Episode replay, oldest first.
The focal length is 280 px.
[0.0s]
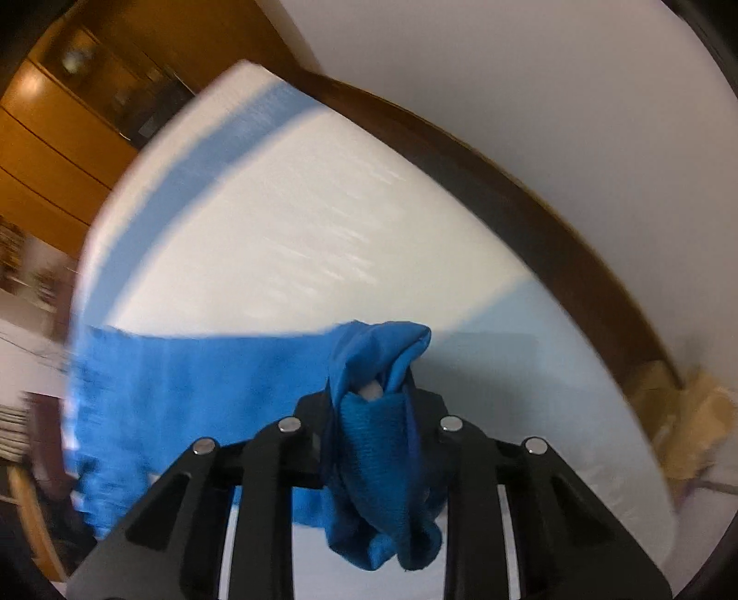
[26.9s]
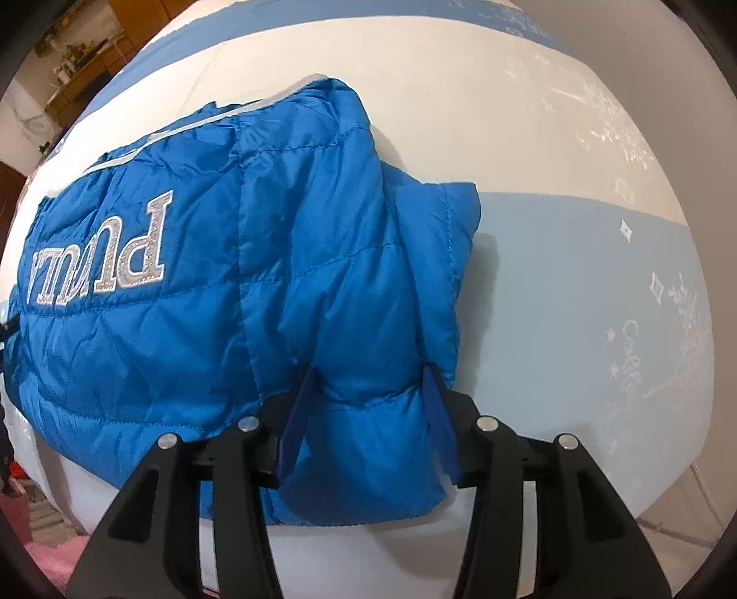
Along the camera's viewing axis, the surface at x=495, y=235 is 170 mm out.
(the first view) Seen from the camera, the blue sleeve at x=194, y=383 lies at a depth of 213 mm.
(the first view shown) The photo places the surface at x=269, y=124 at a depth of 358 mm.
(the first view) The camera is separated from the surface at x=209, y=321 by 258 mm.
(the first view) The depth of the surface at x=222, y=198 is 326 mm.
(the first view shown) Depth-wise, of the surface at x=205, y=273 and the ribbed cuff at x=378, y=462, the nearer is the ribbed cuff at x=378, y=462.
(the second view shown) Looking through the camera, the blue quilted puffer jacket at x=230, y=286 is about 110 mm away.
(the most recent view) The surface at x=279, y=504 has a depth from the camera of 104 mm.
